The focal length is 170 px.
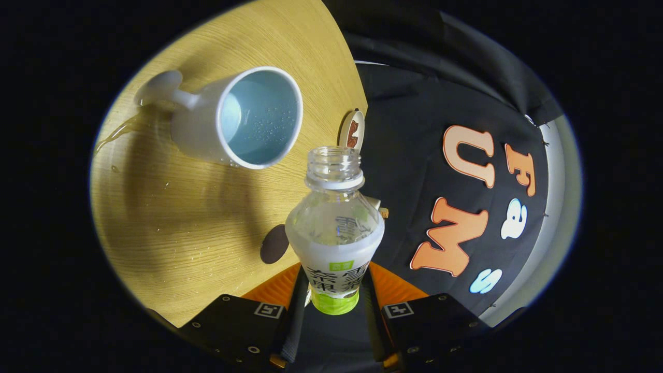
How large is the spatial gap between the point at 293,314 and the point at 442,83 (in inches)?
46.28

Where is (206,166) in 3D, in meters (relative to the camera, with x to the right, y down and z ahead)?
(-0.148, -0.035, 0.151)

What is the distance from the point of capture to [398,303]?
0.225 feet

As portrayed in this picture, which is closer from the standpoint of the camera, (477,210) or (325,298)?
(325,298)

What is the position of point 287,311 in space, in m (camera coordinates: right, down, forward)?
(-0.027, 0.075, 0.069)

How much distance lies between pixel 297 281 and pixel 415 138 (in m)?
0.748

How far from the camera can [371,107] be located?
2.392 ft

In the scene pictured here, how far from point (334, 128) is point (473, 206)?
0.647 metres

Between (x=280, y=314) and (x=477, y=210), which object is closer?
(x=280, y=314)

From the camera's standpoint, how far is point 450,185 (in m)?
0.583

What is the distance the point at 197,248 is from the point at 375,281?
0.212 meters

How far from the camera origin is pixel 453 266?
533 millimetres

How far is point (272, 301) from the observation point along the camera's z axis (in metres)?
0.078

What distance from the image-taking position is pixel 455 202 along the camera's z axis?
567 mm

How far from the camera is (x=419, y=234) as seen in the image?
1.954 feet

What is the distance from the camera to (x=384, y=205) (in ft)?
2.143

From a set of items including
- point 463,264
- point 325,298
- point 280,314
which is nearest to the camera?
point 280,314

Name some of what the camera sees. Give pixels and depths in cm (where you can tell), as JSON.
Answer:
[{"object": "white cup", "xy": [243, 122]}, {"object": "round coaster", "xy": [353, 132], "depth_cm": 52.9}, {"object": "clear plastic juice bottle", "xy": [335, 228]}]
